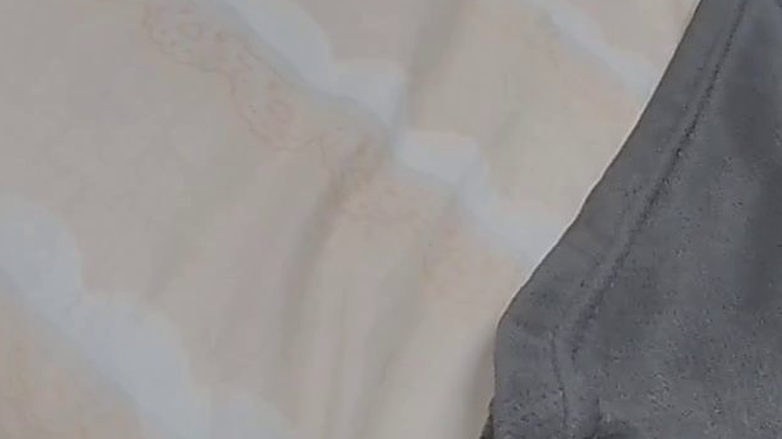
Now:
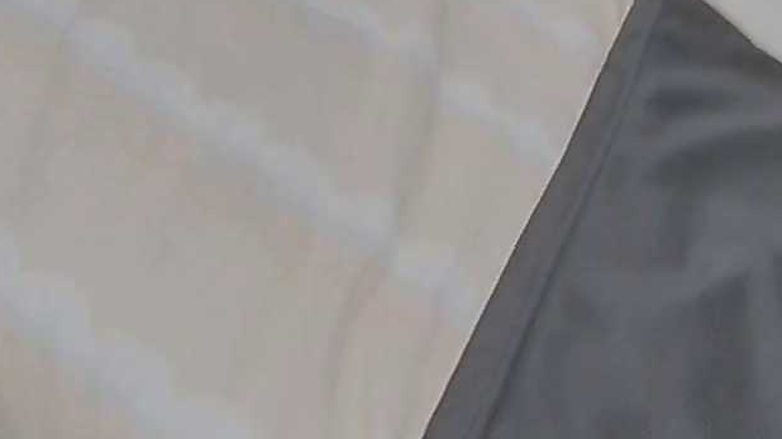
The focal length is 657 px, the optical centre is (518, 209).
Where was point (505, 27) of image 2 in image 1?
out of view
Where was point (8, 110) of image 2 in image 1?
out of view
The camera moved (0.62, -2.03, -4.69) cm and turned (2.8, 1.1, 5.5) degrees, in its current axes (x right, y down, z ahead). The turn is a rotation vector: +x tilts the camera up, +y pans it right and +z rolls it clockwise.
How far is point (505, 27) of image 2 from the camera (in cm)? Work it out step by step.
In image 1: out of view, so can't triangulate
Depth ~ 29.0 cm
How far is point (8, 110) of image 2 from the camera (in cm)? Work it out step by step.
In image 1: out of view, so can't triangulate
Depth ~ 17.5 cm
